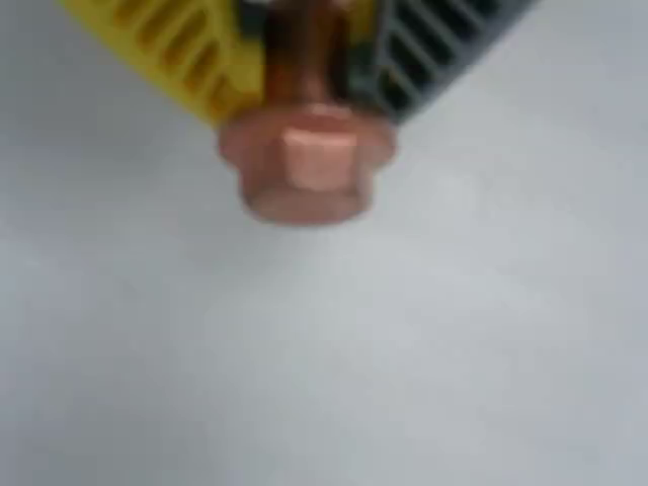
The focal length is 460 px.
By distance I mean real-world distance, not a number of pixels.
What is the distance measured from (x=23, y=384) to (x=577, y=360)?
0.187 meters

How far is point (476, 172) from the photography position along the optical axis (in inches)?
7.21

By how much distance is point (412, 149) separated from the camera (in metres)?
0.187

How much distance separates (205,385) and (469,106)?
151 millimetres

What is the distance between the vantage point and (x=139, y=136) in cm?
18.7

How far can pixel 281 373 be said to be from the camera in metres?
0.156

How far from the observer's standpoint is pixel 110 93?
19.3 cm

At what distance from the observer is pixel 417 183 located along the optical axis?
0.596 ft

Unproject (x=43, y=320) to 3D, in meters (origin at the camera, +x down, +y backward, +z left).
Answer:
(0.029, -0.161, 0.094)

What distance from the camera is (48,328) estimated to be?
160 mm

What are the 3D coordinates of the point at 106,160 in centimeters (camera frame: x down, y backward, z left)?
(-3.0, -18.3, 8.2)

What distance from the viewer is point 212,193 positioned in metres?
0.179

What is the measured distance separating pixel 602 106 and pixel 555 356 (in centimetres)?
10.9

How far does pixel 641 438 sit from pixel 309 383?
0.360ft
